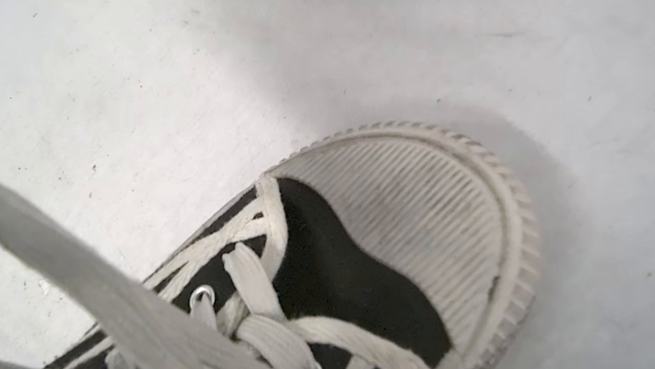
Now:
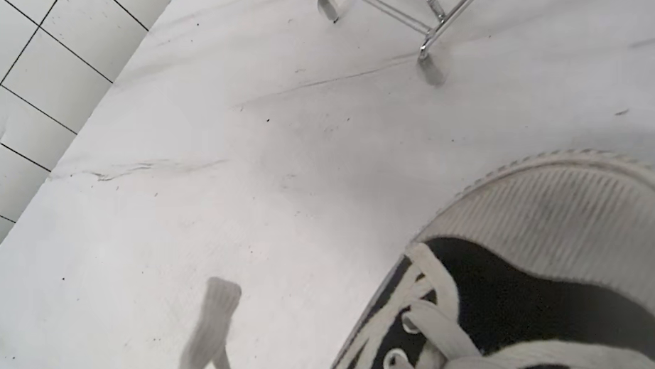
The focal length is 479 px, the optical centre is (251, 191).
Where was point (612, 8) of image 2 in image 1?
out of view
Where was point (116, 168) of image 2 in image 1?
out of view
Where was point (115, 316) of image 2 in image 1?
out of view
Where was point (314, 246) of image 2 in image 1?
[210, 85]
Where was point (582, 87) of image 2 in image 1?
out of view
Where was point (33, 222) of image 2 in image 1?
out of view
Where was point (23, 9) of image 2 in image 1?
out of view
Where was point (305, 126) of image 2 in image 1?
out of view
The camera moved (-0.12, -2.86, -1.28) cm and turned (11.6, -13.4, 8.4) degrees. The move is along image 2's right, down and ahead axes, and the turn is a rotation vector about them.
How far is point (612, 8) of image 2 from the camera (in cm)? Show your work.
In image 1: out of view, so can't triangulate
Depth ≈ 21.0 cm
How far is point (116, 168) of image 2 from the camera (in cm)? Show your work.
In image 1: out of view, so can't triangulate
Depth ≈ 48.1 cm
